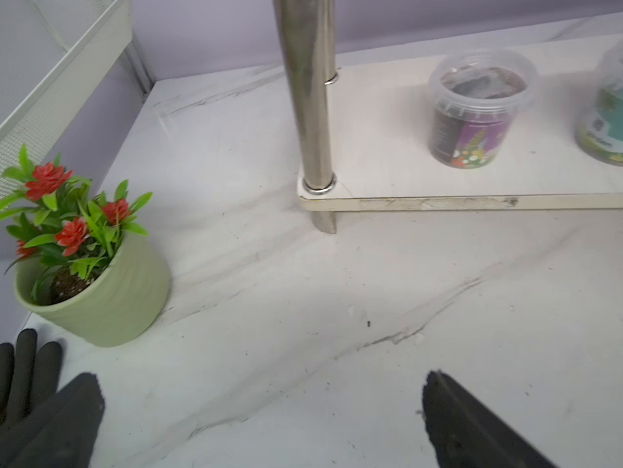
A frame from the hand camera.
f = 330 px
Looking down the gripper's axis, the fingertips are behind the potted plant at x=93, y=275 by 14.6 cm.
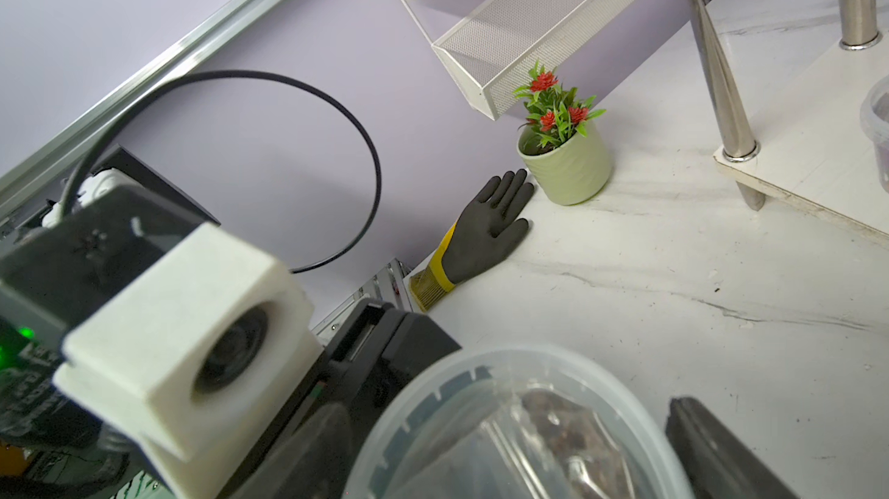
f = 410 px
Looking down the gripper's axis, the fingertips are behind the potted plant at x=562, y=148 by 39.4 cm.
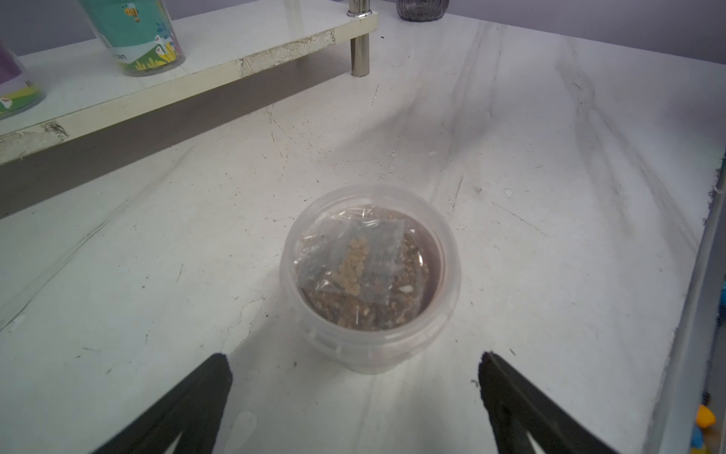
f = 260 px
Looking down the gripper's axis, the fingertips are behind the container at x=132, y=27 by 17.7 cm.
